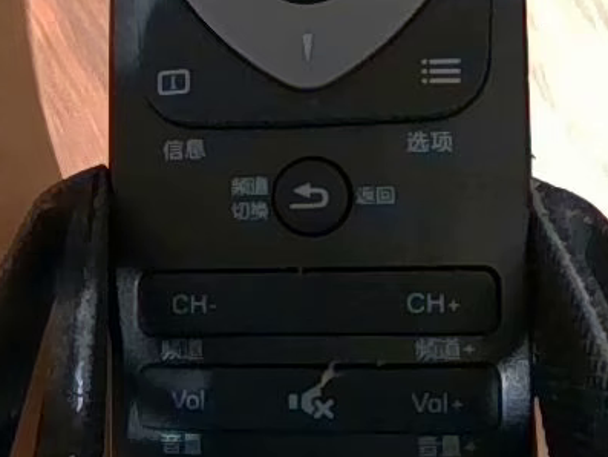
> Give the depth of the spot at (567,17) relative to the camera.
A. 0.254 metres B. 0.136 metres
A. 0.254 metres
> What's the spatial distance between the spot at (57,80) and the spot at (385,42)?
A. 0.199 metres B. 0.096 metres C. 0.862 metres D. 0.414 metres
A. 0.199 metres
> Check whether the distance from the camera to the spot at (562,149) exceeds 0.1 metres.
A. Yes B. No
A. Yes
